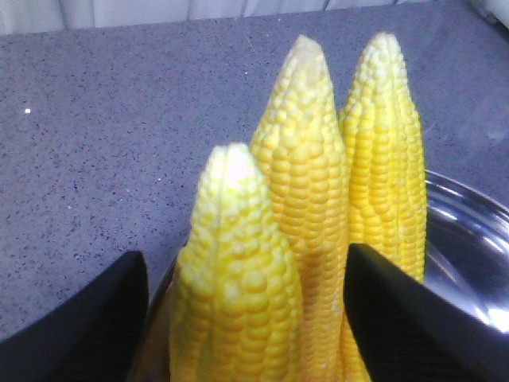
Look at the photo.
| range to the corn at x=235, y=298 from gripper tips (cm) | 1.2 |
